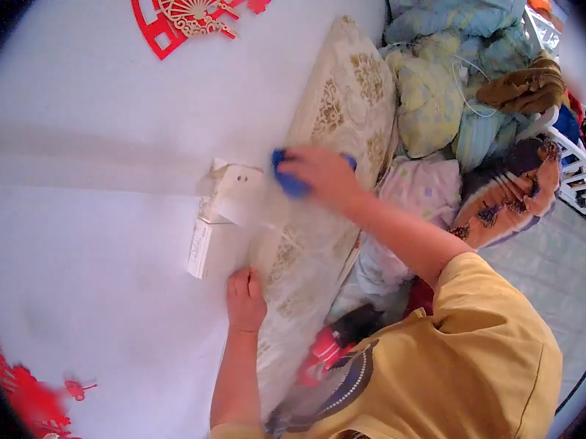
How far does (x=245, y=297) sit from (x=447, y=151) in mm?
754

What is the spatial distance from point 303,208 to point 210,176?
0.201m

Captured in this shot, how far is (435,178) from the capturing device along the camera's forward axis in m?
0.648

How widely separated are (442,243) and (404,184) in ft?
1.469

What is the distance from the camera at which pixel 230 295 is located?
1.338 feet

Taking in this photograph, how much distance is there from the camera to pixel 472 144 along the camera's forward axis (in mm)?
530

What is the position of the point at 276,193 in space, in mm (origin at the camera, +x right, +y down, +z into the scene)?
(-30, -47, 406)

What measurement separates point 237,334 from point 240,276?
0.385ft

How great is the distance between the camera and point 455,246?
0.965ft

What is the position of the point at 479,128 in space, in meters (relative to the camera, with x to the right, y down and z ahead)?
(0.591, -0.291, 0.487)

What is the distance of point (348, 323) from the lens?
35.70 inches

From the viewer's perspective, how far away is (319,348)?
0.888 m

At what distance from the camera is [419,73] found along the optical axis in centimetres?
49.1

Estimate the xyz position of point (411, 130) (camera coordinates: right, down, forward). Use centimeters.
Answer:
(38.3, -29.0, 61.9)

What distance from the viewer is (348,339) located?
890mm

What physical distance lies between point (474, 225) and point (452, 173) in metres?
0.214

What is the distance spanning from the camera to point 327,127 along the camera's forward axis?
417 mm
